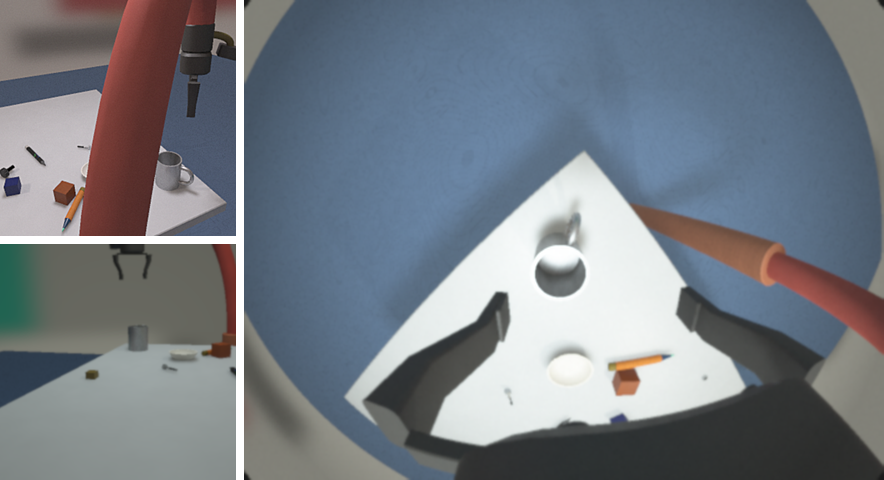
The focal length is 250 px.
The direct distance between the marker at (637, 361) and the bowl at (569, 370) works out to 0.122 m.
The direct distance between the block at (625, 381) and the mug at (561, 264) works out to 0.240 m.
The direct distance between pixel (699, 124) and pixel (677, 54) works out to 0.481 m.
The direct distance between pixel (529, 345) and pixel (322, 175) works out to 1.921 m.
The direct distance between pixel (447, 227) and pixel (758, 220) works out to 2.031 m.
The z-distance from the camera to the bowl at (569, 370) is 0.393 m.
